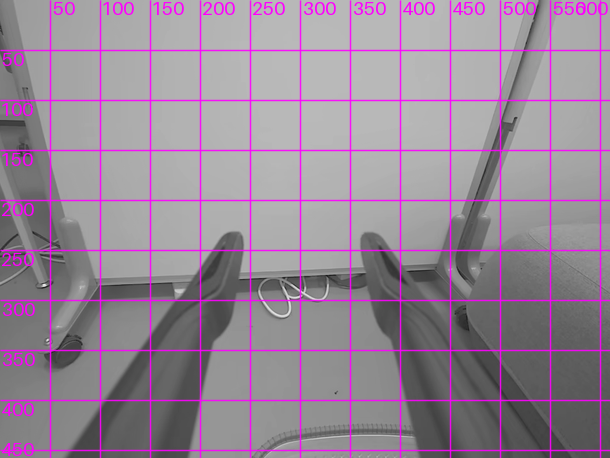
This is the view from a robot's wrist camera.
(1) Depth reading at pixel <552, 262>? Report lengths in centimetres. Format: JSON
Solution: {"answer_cm": 48.9}
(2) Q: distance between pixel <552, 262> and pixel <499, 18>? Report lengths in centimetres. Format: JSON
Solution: {"answer_cm": 50.2}
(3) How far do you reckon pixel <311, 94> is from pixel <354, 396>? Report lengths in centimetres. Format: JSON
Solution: {"answer_cm": 61.4}
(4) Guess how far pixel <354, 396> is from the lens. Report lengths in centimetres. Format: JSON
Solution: {"answer_cm": 61.8}
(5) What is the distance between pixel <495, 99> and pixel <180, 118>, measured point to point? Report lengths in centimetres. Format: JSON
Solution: {"answer_cm": 69.2}
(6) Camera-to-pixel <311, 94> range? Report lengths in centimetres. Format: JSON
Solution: {"answer_cm": 62.5}
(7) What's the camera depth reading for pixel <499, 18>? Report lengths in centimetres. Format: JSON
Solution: {"answer_cm": 59.9}
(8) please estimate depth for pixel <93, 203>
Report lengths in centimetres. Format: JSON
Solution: {"answer_cm": 67.0}
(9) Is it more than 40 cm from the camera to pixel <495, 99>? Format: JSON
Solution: {"answer": true}
